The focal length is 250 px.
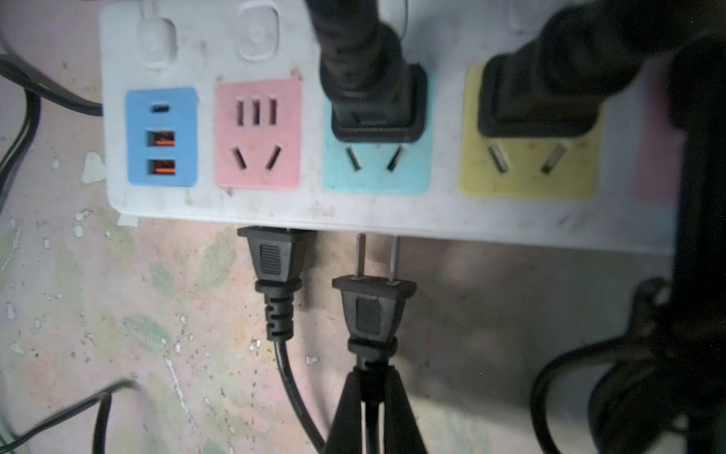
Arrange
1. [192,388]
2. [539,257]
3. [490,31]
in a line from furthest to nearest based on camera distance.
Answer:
1. [192,388]
2. [539,257]
3. [490,31]

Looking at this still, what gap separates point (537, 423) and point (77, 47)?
28.8 centimetres

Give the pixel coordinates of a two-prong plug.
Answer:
[373, 302]

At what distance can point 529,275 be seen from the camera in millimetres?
97

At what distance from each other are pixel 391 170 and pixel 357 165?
10 millimetres

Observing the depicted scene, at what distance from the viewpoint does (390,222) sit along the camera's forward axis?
0.077 meters

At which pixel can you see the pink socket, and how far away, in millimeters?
[257,133], 84 millimeters

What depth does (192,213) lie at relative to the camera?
9.3 centimetres

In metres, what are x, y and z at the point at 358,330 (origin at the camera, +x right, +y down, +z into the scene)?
(-0.002, 0.030, 0.086)

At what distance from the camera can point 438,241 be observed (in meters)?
0.104

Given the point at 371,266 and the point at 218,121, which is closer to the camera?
the point at 218,121

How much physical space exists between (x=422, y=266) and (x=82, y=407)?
0.762ft

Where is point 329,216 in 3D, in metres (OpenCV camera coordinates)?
(-0.011, -0.005, 0.081)

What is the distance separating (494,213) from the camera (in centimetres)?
7.1

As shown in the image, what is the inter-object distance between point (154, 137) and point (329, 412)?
0.433 ft

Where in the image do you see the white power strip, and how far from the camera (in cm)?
(443,212), 7.4 cm

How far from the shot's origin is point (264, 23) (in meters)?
0.082

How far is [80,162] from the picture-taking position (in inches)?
5.91

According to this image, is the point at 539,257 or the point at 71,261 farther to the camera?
the point at 71,261

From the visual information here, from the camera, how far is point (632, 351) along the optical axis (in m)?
0.088
